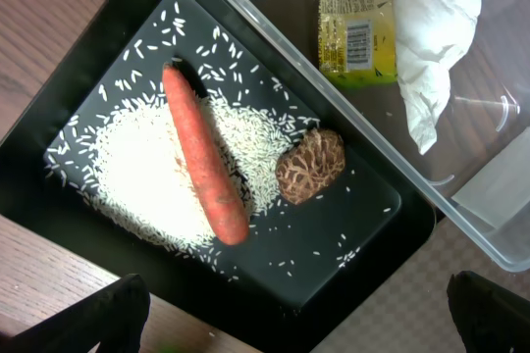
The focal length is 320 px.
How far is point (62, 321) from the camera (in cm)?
6.5
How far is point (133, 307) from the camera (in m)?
0.088
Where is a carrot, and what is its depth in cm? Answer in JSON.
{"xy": [222, 204], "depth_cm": 23.0}
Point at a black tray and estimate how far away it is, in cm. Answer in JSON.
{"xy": [279, 310], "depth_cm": 30.9}
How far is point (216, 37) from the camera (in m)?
0.217
